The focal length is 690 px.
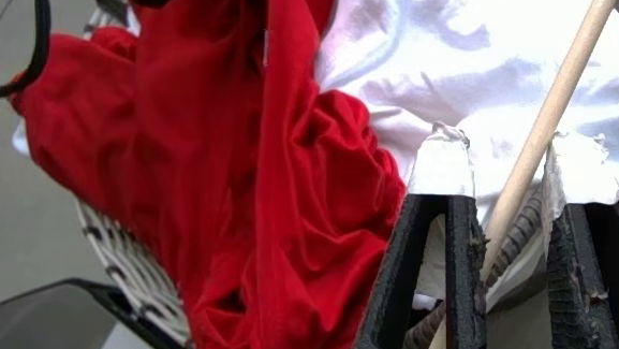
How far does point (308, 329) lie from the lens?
14.09 inches

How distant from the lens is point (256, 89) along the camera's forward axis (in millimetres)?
426

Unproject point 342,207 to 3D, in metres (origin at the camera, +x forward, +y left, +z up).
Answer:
(0.375, -0.019, -0.018)

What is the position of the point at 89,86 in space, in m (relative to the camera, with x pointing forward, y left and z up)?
(0.512, 0.144, 0.060)

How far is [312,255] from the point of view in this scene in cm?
36.9

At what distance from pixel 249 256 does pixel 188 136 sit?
0.085 metres

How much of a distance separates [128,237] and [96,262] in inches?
17.97

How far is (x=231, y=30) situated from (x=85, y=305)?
303mm

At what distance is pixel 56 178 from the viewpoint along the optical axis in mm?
531

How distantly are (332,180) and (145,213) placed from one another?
14.0 centimetres

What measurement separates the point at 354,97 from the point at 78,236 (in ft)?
2.186

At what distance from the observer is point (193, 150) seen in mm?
430

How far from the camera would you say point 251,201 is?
0.410 m

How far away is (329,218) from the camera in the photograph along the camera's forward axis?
0.375 m

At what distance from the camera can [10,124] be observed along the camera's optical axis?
108.3cm

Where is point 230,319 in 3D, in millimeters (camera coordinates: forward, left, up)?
(385, 39, -77)

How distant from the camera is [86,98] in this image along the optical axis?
0.513 metres
